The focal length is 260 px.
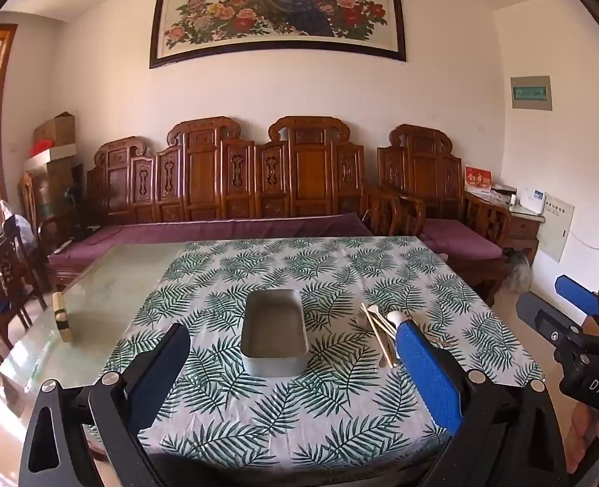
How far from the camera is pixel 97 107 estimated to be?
1.320 meters

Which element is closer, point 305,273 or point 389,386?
point 389,386

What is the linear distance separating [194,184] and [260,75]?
2.795 ft

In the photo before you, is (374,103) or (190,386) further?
(374,103)

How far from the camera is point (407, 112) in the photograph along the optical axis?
4.947 ft

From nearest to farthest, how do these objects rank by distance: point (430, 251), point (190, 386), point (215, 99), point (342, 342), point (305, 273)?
point (190, 386) < point (342, 342) < point (305, 273) < point (430, 251) < point (215, 99)

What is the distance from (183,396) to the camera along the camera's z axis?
352 millimetres

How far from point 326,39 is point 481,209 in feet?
5.016

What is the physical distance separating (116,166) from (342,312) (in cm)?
186.8

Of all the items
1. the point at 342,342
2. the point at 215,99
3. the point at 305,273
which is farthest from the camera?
the point at 215,99

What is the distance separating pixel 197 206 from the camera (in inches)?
61.86

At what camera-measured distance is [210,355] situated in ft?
1.483

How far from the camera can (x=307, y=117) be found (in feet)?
4.888

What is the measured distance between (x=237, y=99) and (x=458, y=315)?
65.52 inches

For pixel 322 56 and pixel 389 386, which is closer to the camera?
pixel 389 386

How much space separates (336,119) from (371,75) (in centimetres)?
44.2

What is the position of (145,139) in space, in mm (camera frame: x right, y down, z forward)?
(-1100, -762, 1483)

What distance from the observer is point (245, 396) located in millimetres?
369

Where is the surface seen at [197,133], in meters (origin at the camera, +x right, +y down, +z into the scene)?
(-0.664, -0.730, 1.476)

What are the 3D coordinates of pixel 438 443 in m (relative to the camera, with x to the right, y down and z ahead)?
(0.236, 0.329, 0.276)

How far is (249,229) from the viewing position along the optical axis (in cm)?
139.9

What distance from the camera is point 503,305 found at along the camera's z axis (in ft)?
4.152

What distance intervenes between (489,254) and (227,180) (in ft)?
5.362
